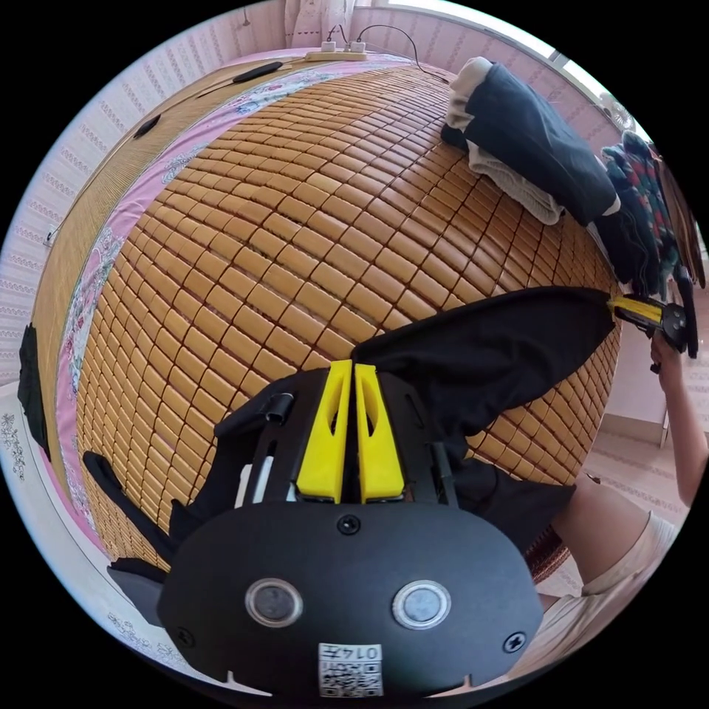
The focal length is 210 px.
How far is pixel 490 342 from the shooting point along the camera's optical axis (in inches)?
8.44

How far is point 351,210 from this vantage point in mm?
218

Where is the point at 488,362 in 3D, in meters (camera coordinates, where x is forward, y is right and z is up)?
(0.211, 0.152, -0.001)

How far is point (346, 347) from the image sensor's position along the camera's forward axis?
221 mm

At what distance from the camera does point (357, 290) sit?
8.69 inches

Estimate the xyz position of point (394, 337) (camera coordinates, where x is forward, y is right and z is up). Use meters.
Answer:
(0.213, 0.039, 0.026)

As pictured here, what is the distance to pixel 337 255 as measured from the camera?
0.219m

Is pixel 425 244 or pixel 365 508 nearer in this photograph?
pixel 365 508

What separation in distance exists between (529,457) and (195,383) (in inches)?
19.21

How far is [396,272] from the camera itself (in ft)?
0.733

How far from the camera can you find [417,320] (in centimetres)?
21.9

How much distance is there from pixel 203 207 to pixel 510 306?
45.6cm

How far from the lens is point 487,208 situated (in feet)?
0.759

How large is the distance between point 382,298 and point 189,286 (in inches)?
9.72

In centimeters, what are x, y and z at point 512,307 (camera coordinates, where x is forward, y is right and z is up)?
(22.0, 20.3, 7.1)

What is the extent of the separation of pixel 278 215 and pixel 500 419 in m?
0.390

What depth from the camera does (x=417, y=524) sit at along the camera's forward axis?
46 millimetres

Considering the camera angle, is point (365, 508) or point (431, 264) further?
point (431, 264)

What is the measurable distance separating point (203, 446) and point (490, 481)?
373 millimetres

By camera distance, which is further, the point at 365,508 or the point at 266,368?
the point at 266,368
